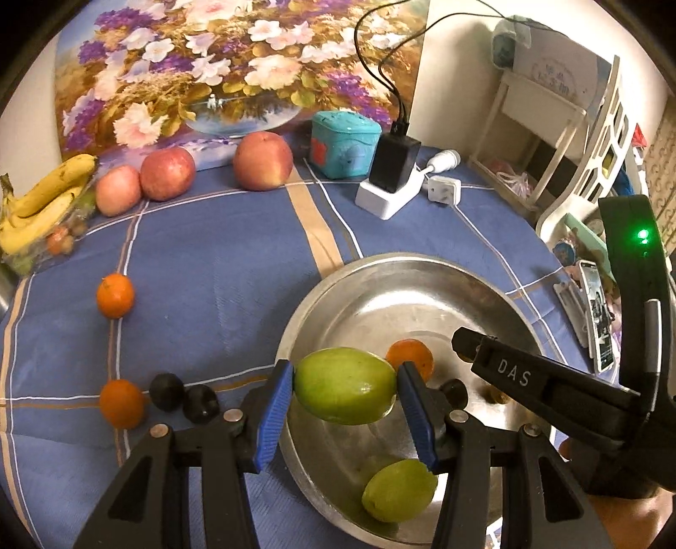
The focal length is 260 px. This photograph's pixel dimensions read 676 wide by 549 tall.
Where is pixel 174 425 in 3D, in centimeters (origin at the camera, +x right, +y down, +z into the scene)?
(-11.5, 8.8, 13.4)

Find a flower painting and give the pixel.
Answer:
[211, 63]

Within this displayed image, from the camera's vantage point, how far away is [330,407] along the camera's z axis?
10.6cm

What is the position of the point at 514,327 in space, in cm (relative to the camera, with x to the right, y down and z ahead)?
(16.4, 2.9, 20.5)

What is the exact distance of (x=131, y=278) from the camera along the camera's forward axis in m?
0.188

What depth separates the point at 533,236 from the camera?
37.1 cm

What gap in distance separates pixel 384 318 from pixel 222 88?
35.6cm

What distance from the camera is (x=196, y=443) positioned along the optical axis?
0.209 feet

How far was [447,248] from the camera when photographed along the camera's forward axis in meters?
0.284

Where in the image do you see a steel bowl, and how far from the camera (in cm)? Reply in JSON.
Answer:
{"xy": [380, 275], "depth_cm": 21.1}

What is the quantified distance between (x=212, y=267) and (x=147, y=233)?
108mm

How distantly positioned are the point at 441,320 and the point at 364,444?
5.01 inches

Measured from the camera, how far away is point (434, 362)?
19.9 centimetres

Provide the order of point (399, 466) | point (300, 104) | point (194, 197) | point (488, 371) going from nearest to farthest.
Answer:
point (488, 371)
point (399, 466)
point (194, 197)
point (300, 104)

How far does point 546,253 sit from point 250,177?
18.82 inches

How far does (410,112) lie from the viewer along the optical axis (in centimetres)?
35.5

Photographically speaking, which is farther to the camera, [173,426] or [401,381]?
[173,426]

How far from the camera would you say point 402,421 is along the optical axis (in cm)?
16.7

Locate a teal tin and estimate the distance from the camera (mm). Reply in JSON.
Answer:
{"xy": [344, 144], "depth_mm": 287}

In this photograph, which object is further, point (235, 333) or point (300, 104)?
point (300, 104)

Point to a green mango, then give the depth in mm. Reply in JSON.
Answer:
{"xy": [344, 385], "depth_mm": 106}

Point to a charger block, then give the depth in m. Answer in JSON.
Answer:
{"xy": [393, 178], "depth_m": 0.265}

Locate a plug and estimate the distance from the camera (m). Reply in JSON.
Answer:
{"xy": [444, 189], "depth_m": 0.321}
